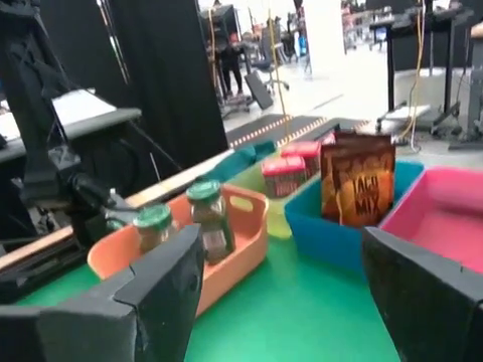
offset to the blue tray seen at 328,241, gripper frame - 7.6 centimetres right, then 14.7 centimetres down, then 24.4 centimetres forward
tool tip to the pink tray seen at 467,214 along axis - 29.6 centimetres
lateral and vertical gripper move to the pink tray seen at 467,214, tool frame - 27.1 centimetres right, then 13.7 centimetres down
